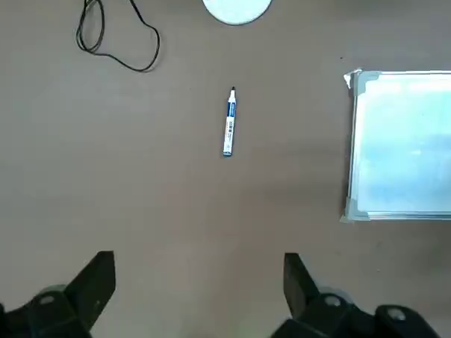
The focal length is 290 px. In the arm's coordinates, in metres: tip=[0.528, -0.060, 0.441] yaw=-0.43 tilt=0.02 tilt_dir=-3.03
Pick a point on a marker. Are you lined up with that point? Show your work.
Marker: at (232, 102)
Spot straight below the gripper: (219, 158)
Gap right in the image ≈ 0.026 m
Gap up in the image ≈ 0.112 m
Image right, in the arm's axes = (cos(yaw), sin(yaw)) = (cos(-0.43), sin(-0.43)) = (0.909, -0.417)
Image up, in the arm's axes = (-sin(yaw), cos(yaw)) = (0.417, 0.909)
Move = gap right × image right + gap up × image up = 0.026 × (0.909, -0.417) + 0.112 × (0.417, 0.909) = (0.070, 0.091) m
Target = tip + move = (0.528, -0.060) + (0.070, 0.091) = (0.598, 0.031) m
Distance to move = √(0.070² + 0.091²) = 0.115 m
Lined up (within 0.02 m)? 0.115 ≥ 0.02, so no
